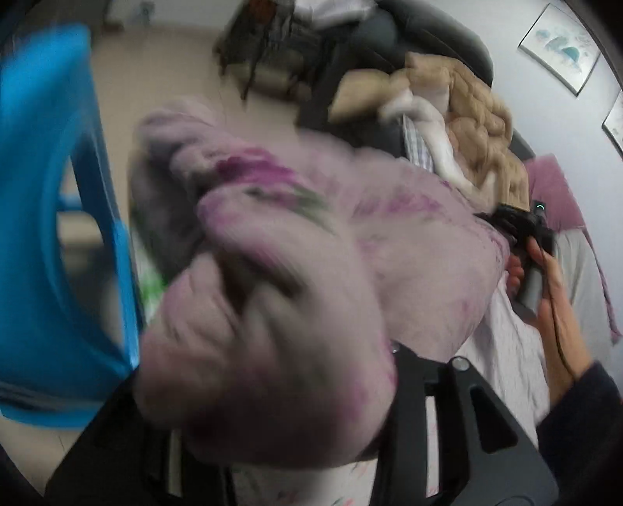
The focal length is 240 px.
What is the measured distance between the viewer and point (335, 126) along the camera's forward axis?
0.869m

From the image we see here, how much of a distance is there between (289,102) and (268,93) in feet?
0.532

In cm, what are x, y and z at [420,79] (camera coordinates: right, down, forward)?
(40.7, -58.3, 60.3)

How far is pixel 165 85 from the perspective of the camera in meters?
0.986

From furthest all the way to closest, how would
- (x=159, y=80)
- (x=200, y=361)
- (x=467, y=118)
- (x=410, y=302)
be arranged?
(x=159, y=80) → (x=467, y=118) → (x=410, y=302) → (x=200, y=361)

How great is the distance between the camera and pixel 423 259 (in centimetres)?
13.9

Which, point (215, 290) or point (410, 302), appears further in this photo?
point (410, 302)

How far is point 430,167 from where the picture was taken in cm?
62.5

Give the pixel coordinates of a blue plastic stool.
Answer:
(51,218)

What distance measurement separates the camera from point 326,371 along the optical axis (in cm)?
5.5

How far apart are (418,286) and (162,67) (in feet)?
6.423

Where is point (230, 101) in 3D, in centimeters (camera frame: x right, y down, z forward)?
(-40.0, -81.7, 111.4)

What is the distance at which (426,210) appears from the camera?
197mm

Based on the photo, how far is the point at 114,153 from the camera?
0.591 metres

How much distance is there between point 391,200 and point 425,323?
0.115m

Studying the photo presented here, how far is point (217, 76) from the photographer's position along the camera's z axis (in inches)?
51.08

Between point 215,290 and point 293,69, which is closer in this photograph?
point 215,290

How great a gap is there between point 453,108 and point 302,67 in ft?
2.840
